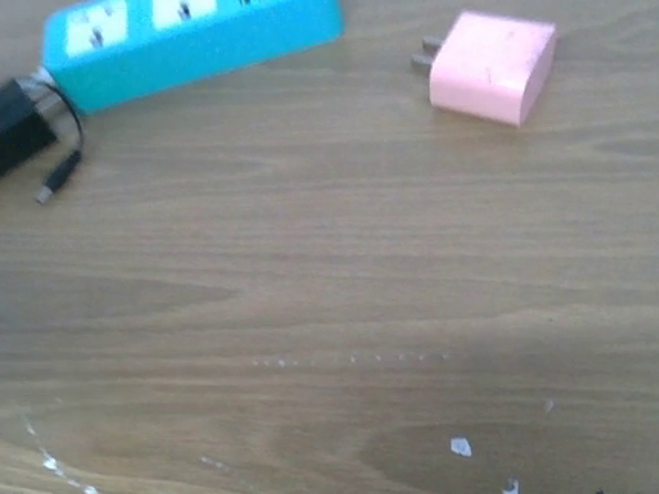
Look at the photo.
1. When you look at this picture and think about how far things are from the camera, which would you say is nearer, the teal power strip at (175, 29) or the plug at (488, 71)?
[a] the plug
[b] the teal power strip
a
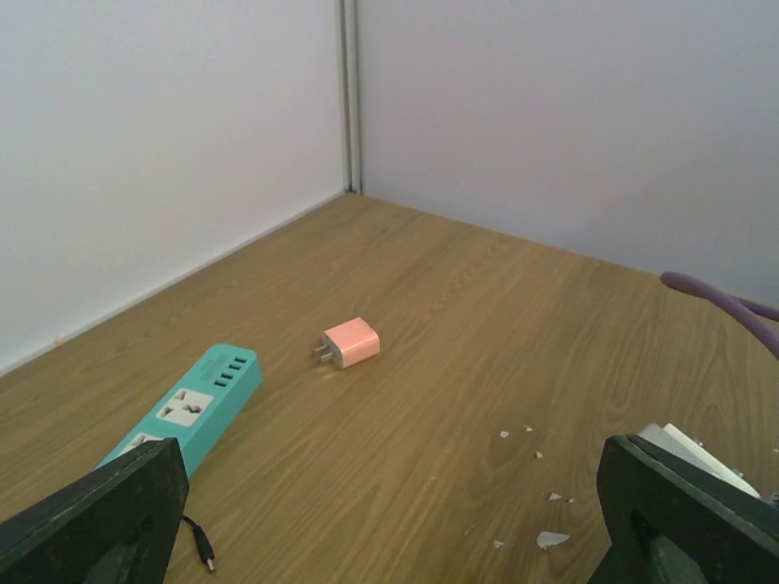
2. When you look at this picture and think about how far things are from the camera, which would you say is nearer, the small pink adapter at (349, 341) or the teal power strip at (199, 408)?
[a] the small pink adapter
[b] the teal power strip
b
